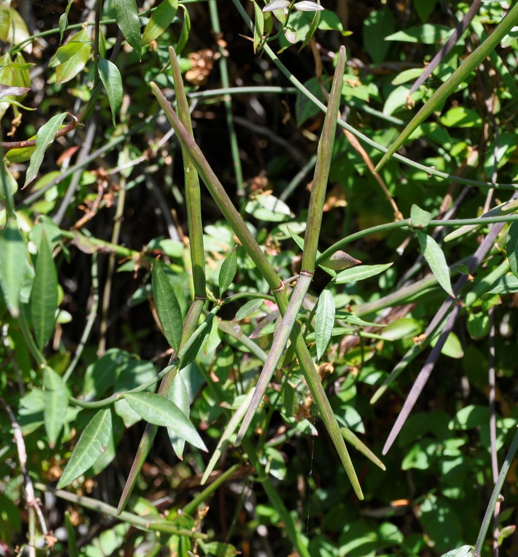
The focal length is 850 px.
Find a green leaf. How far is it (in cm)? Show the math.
Position in the image: (44, 295)
Edge pixels: (41, 349), (44, 231)
Size in the image = √((44 - 41)² + (349 - 231)²) = 118 px
Actual size ≈ 5.7 cm
Distance from the camera = focal length · actual size / size in the image = 850 · 5.7 / 118 = 41.1 cm
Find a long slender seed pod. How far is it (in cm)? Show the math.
Position in the image: (267, 276)
Edge pixels: (154, 85), (361, 496)
Size in the image = √((361 - 154)² + (496 - 85)²) = 460 px
Actual size ≈ 24.2 cm
Distance from the camera = focal length · actual size / size in the image = 850 · 24.2 / 460 = 44.7 cm
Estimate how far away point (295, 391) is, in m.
0.58
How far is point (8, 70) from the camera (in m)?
0.59
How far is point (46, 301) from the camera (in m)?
0.41
